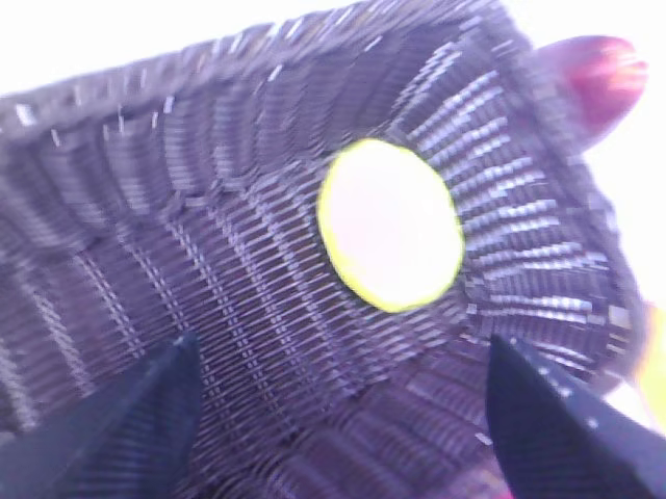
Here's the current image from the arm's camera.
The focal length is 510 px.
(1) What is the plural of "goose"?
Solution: The plural of "goose" is "geese".
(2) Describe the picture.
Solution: A dark woven basket holds a pale oval object with a yellow-green edge, with two dark gripper fingers in the foreground and a blurry red object outside the basket.
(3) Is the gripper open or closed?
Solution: The gripper is open.
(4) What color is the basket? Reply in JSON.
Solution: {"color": "dark purplish gray"}
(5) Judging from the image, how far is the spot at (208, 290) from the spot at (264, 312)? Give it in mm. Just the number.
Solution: 34
